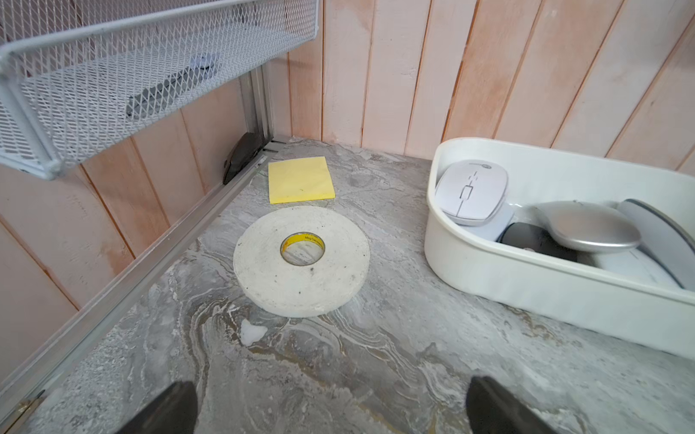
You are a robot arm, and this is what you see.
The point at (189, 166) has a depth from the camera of 36.7 cm.
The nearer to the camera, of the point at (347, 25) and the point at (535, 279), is the point at (535, 279).
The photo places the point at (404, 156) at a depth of 41.9 cm.
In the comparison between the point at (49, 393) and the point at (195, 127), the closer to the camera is the point at (49, 393).
